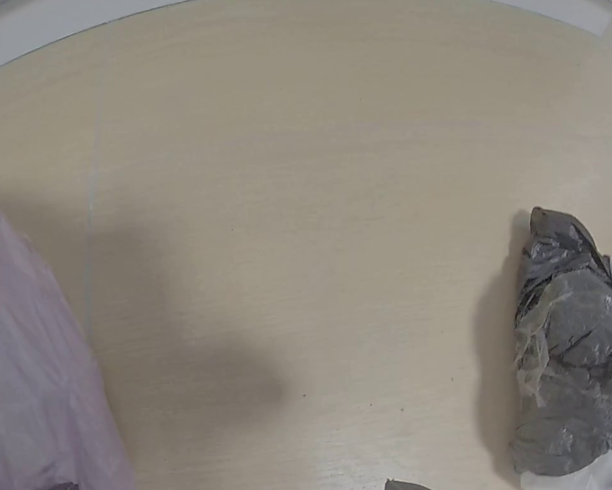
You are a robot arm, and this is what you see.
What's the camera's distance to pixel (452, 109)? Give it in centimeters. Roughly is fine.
Close to 29 cm.

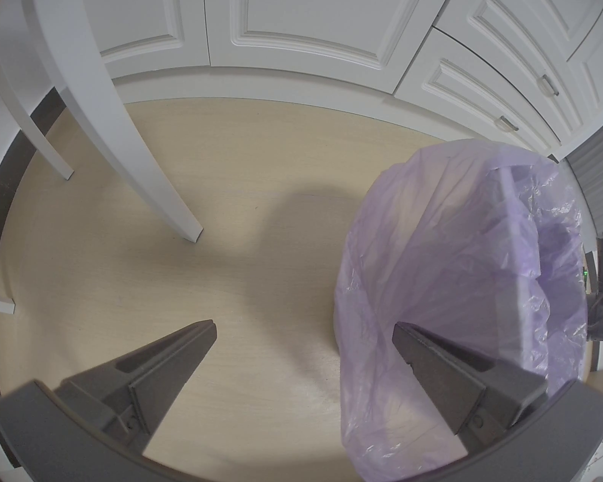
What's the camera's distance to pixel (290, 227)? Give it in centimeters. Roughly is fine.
Close to 30 cm.

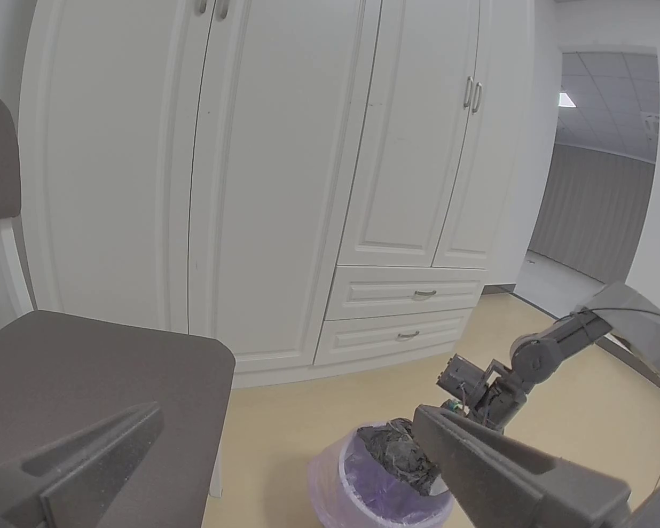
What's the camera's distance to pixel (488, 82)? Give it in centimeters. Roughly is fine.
Close to 82 cm.

